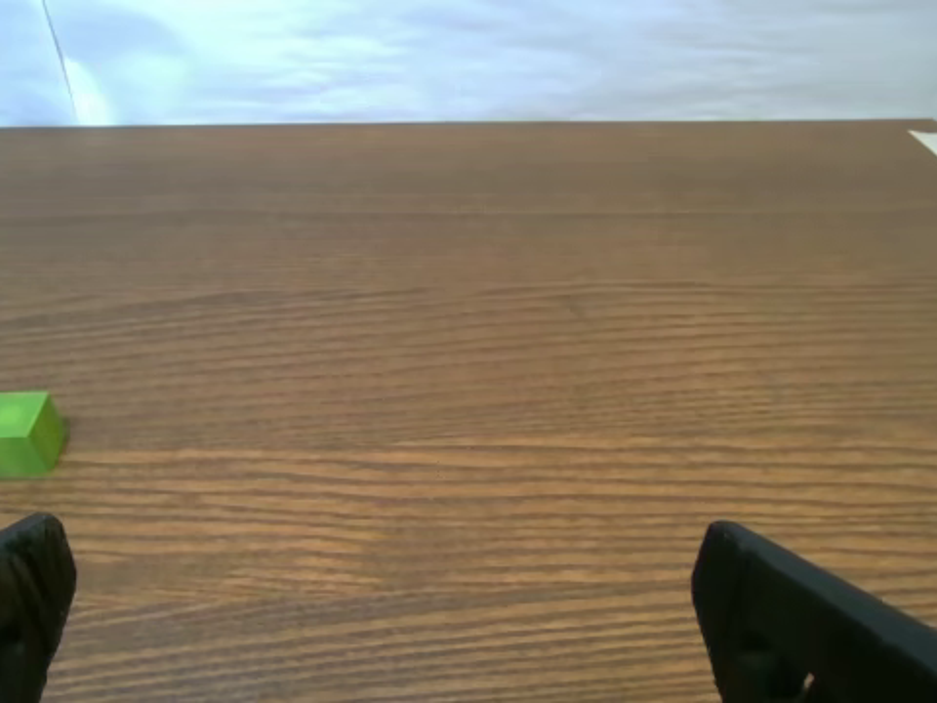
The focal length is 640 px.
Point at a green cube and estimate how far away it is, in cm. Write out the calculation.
Location: (16, 436)
Endpoints: (12, 394), (16, 478)
Size in pixels = √((16 - 12)² + (478 - 394)²) = 84 px
Actual size ≈ 3.7 cm
Depth = focal length · actual size / size in pixels = 640 · 3.7 / 84 = 28.2 cm
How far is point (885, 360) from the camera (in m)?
0.340
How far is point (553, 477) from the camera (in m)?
0.279
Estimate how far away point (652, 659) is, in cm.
22.0
